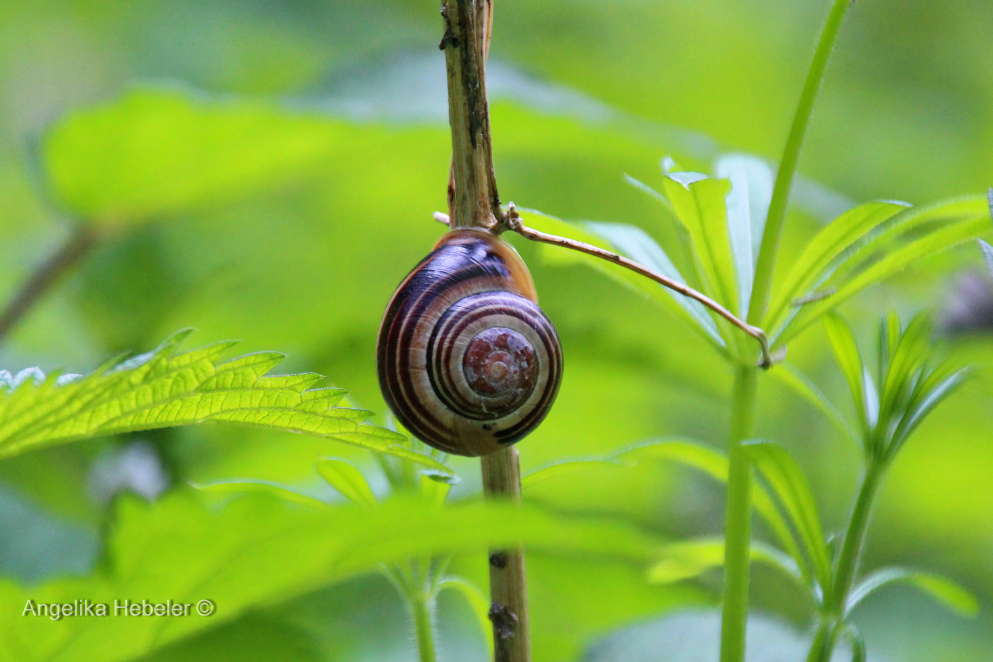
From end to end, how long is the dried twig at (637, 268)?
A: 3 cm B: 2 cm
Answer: A
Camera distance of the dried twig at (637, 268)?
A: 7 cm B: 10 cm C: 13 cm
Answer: B
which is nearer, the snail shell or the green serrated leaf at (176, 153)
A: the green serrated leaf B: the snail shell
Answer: B
